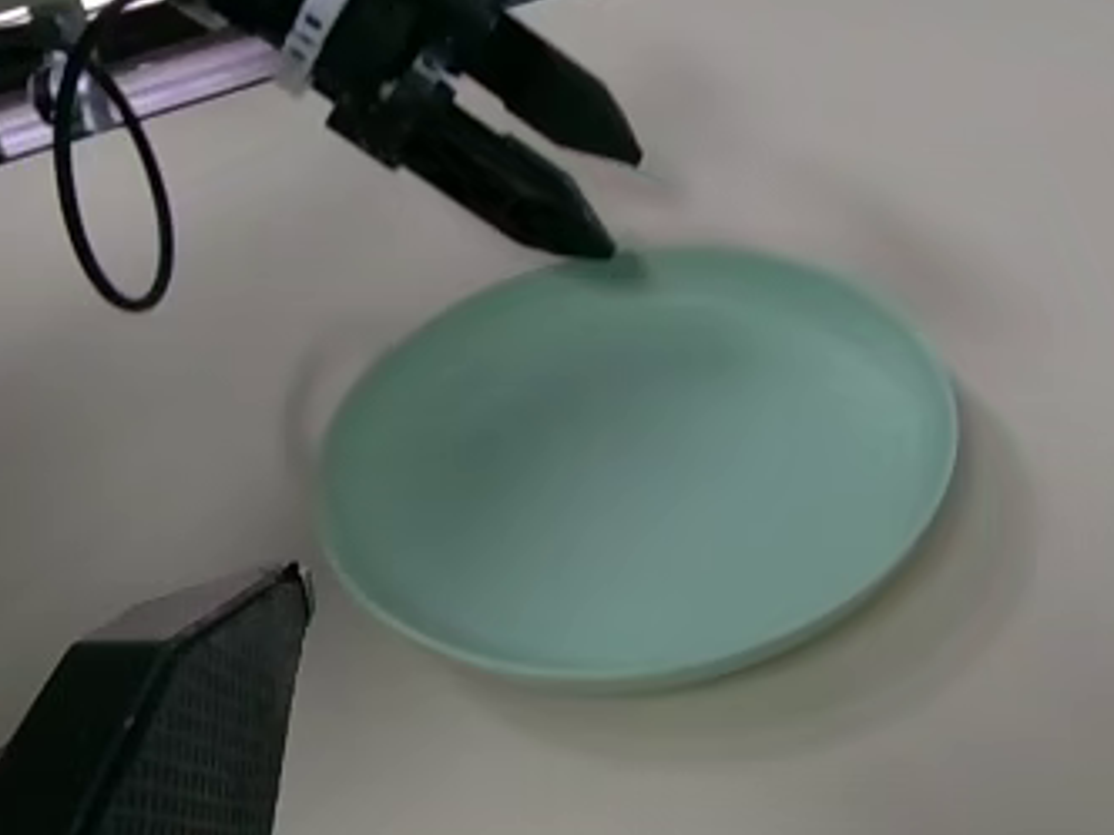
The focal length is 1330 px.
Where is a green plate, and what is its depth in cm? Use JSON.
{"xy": [642, 461], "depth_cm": 40.0}
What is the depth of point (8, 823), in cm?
6.6
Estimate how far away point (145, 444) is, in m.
0.45
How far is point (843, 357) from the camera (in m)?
0.42
